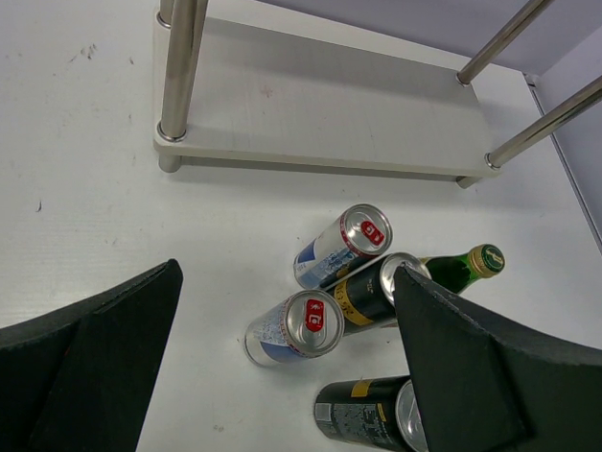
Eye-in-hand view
is the camera less than 100 cm away from pixel (294, 268)
Answer yes or no.

Yes.

What's the depth to pixel (398, 139)? Tell me briefly.

From the lens, pixel (398, 139) is about 50.8 cm away.

Is the distance from the camera to pixel (254, 119) smaller than the distance from the camera to pixel (442, 105)? Answer yes or no.

Yes.

Depth to pixel (438, 109), please. Tell me briefly.

Seen from the camera, pixel (438, 109) lies at a depth of 56.6 cm.

Which is closer to the camera if you compare pixel (43, 388) and pixel (443, 161)? Tell me briefly.

Weighing pixel (43, 388) against pixel (443, 161) for camera distance, the nearer is pixel (43, 388).

